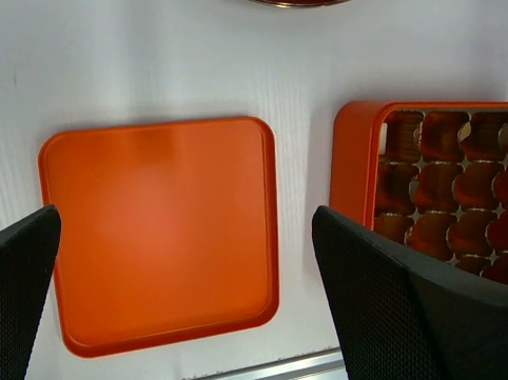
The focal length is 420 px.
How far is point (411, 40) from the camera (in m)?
0.364
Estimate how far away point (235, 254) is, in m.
0.358
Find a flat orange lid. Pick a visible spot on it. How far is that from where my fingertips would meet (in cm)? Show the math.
Where the fingertips would meet: pixel (185, 216), depth ≈ 14.9 cm
Flat orange lid: pixel (163, 227), depth ≈ 34.0 cm
Forward = object depth - fingertip depth = 34.0 - 14.9 = 19.1 cm
Right of the fingertips ≈ -2.2 cm
Down from the fingertips ≈ 3.3 cm
Distance = √(forward² + right² + down²) = √(19.1² + (-2.2)² + 3.3²) = 19.5 cm
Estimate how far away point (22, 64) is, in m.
0.297
